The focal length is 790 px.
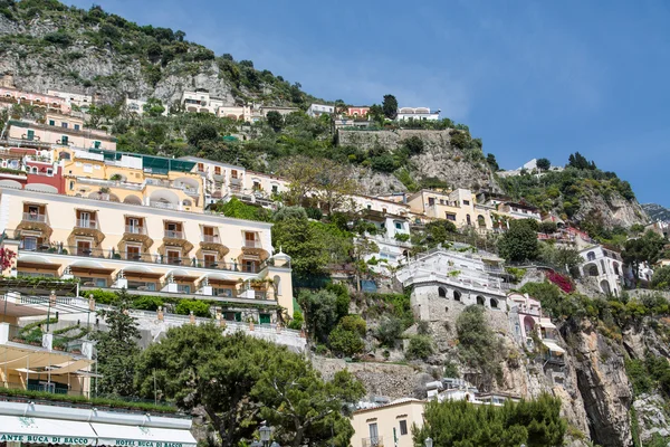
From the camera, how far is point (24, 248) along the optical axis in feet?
148

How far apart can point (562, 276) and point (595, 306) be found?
614cm

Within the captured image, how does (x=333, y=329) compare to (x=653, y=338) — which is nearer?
(x=333, y=329)

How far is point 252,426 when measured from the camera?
33.2m

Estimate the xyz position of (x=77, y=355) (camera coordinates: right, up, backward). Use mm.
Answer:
(-10180, -5234, -31094)

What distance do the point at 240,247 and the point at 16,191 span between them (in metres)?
15.1

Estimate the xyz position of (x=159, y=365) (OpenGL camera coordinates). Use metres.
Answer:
(-7.34, -5.94, -32.81)

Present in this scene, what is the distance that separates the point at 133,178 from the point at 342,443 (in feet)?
135

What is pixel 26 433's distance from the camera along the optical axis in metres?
24.3

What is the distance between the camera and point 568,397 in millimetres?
63000

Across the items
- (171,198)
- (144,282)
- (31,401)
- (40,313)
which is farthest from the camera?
(171,198)

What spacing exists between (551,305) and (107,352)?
45.3 m

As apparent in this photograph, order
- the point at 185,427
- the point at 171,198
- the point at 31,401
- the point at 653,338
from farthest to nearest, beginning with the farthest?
the point at 653,338
the point at 171,198
the point at 185,427
the point at 31,401

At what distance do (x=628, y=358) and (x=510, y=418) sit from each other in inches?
1625

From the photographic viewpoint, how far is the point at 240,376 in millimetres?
32438

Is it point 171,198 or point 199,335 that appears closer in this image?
point 199,335

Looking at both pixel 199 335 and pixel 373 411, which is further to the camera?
pixel 373 411

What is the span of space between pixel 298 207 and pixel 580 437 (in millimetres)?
29159

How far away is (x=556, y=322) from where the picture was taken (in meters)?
69.1

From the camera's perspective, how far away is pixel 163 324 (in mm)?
41812

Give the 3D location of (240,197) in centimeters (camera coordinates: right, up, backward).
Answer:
(-889, 247, -7406)

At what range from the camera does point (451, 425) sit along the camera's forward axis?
36.9 meters

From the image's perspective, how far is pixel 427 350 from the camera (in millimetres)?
54375
